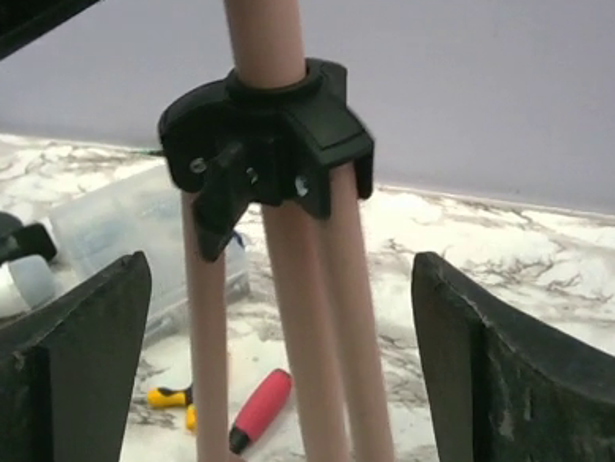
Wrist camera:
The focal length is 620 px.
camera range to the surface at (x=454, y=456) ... 0.113 m
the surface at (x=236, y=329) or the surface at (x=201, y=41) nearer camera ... the surface at (x=236, y=329)
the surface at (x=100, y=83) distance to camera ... 0.771 m
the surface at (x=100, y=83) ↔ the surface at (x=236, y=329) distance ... 0.410 m
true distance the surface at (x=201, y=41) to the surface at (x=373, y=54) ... 0.200 m
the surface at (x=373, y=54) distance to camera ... 0.606 m
